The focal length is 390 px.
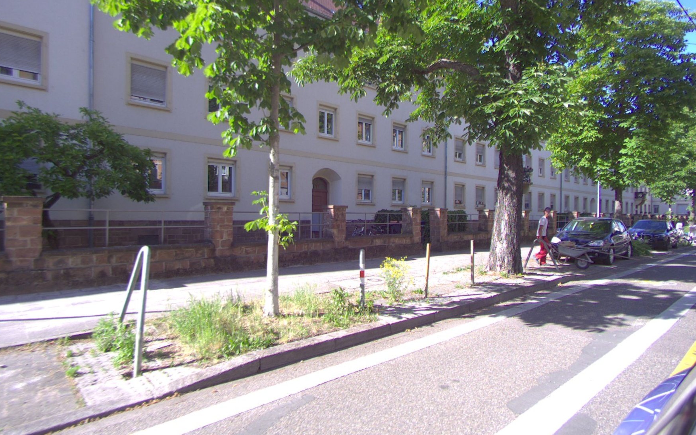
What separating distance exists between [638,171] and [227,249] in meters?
15.8

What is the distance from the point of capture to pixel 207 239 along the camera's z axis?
29.7 ft

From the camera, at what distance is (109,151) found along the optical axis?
895 centimetres

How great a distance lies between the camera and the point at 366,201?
20921 millimetres

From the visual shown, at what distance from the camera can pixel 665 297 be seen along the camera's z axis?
756cm

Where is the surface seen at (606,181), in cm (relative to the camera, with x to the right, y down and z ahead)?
(1101, -147, 1724)

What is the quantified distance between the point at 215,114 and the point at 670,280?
10751 mm

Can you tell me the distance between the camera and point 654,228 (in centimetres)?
1976

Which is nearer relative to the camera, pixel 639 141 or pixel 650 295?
pixel 650 295

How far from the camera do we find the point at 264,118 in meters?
5.05

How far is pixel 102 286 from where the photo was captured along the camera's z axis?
715 cm

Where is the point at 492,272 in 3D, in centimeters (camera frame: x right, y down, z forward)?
(328, 121, 915)

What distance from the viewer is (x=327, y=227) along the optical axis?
1154 cm

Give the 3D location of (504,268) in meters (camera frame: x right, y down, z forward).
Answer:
(3.55, 1.11, 9.11)

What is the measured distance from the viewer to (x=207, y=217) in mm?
9081

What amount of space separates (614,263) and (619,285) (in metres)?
4.72

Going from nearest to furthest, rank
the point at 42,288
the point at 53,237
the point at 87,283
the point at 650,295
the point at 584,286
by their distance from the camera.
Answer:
the point at 42,288, the point at 87,283, the point at 650,295, the point at 584,286, the point at 53,237

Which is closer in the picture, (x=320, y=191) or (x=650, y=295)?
(x=650, y=295)

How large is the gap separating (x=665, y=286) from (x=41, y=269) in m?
12.2

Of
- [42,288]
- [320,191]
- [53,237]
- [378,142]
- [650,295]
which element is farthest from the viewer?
[378,142]

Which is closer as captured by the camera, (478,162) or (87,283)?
(87,283)

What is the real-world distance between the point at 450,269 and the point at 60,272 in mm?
8236

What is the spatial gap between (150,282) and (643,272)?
12.2 m
